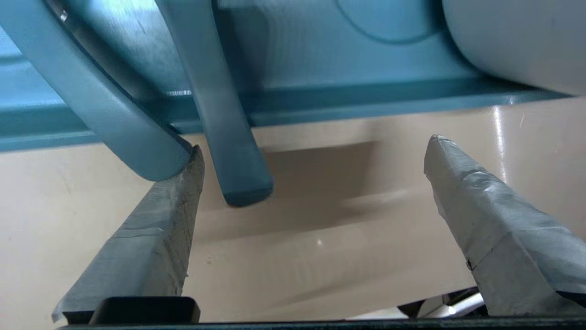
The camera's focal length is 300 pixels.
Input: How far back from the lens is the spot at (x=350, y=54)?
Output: Estimated at 13.3 centimeters.
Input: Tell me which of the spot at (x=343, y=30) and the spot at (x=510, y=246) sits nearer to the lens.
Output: It looks like the spot at (x=510, y=246) is nearer.
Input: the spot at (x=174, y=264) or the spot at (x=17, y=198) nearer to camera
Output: The spot at (x=174, y=264) sits closer.
